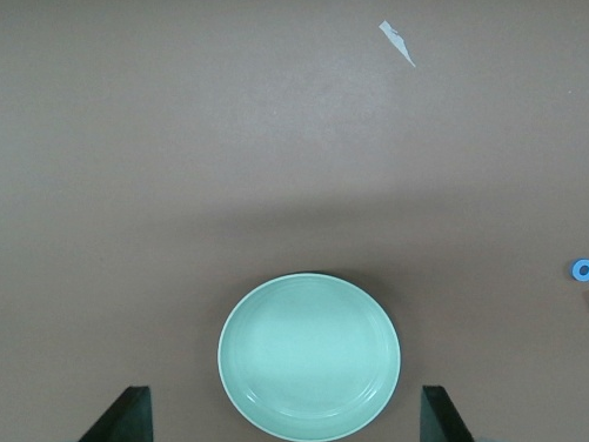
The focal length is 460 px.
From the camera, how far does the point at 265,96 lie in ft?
1.551

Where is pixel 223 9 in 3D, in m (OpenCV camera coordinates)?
(-0.070, -0.212, 0.461)

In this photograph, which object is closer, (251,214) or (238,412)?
(251,214)

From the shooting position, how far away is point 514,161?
1.524 feet

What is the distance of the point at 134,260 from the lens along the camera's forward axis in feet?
1.680

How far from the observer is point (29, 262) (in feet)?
1.711

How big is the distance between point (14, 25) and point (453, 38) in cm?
44.7

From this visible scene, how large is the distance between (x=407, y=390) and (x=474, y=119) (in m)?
0.310

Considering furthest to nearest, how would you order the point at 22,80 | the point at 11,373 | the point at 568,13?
the point at 11,373 → the point at 22,80 → the point at 568,13

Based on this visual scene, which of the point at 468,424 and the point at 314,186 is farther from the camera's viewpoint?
the point at 468,424

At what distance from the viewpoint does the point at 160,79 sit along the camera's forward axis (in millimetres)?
477

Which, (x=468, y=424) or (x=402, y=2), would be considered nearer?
(x=402, y=2)

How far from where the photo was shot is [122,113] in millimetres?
486

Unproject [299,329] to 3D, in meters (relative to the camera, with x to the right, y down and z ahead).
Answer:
(0.006, 0.121, 0.506)

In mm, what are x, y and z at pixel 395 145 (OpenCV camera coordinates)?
(106, -79, 471)

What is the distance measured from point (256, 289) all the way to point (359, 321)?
0.119 metres

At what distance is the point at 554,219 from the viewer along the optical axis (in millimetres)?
471

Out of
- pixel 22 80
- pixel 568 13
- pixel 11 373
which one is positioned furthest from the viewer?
pixel 11 373

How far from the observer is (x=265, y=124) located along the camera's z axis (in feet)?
1.565

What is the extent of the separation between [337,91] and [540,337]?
351mm

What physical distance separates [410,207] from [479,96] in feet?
0.433

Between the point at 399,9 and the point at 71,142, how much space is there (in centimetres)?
36.8

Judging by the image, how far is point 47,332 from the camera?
0.534m
